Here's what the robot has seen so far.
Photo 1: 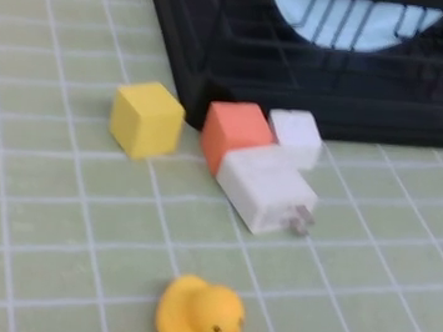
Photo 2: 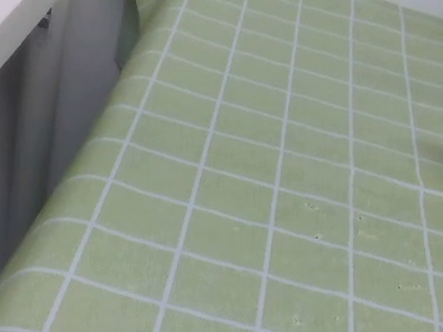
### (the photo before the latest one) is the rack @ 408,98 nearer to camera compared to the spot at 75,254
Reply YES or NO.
NO

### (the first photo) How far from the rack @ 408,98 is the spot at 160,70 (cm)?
20.1 cm

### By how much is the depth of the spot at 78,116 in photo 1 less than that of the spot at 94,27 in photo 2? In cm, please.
30.4 cm

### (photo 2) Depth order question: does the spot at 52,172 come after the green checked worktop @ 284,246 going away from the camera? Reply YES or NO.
YES

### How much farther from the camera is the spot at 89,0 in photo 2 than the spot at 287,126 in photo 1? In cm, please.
28.1 cm

